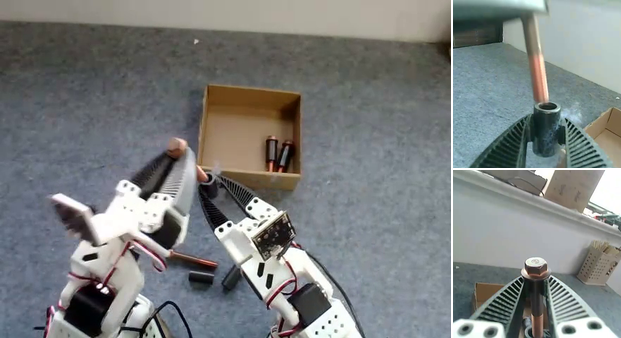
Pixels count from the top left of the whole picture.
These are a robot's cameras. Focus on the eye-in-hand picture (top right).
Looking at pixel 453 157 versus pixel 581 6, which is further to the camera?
pixel 581 6

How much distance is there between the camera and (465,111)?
34.5 cm

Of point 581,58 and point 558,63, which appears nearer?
point 581,58

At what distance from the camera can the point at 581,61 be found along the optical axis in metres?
0.514

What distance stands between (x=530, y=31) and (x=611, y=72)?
0.409m

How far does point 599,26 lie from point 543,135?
41.3 cm

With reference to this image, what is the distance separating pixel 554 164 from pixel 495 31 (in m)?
0.652

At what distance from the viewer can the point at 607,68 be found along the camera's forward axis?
1.508ft

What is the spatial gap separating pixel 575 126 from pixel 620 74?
0.387 metres

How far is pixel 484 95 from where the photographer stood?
1.315 ft

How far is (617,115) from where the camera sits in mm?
294

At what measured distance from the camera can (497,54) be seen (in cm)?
64.5

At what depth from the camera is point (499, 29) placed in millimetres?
767

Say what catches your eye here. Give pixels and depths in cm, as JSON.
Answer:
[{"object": "short dark cylindrical sleeve", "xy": [545, 133], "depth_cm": 10.9}]

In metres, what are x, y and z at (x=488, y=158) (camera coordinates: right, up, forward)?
(-0.022, -0.035, 0.085)

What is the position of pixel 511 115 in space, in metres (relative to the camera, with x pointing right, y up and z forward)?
(-0.049, -0.060, 0.345)

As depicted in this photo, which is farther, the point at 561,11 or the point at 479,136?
the point at 561,11

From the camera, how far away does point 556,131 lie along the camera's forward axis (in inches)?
4.36
